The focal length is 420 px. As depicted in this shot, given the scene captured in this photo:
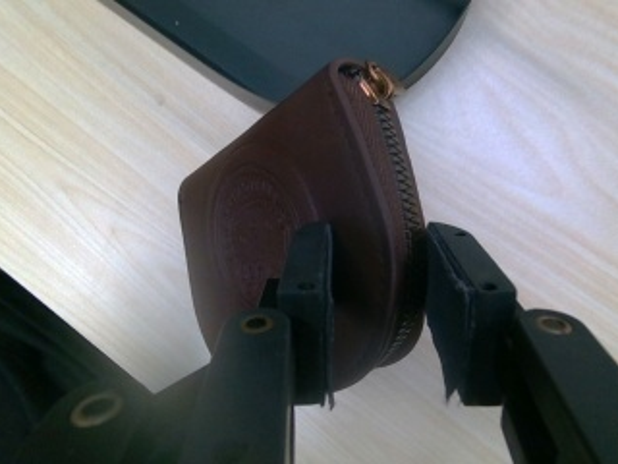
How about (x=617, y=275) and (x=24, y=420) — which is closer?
(x=617, y=275)

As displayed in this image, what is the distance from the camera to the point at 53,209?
26.9 centimetres

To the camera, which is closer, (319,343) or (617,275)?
(319,343)

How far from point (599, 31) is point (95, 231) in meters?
0.29

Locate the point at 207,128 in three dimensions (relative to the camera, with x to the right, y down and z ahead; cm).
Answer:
(-5.6, -5.8, 24.0)

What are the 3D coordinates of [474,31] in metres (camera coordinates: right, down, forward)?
(0.082, -0.100, 0.203)

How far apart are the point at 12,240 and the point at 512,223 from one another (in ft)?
0.98

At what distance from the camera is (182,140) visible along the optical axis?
0.24 metres

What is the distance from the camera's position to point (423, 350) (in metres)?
0.23

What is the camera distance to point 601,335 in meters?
0.21

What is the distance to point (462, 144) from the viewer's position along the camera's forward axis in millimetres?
211

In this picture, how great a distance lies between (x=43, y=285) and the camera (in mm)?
277

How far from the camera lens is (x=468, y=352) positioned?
7.4 centimetres

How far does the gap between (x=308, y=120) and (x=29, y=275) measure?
0.817 feet

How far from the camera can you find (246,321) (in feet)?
0.24

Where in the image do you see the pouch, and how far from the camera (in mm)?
(261,213), 130 mm

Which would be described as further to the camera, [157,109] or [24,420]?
[24,420]

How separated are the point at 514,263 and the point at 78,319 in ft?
0.86
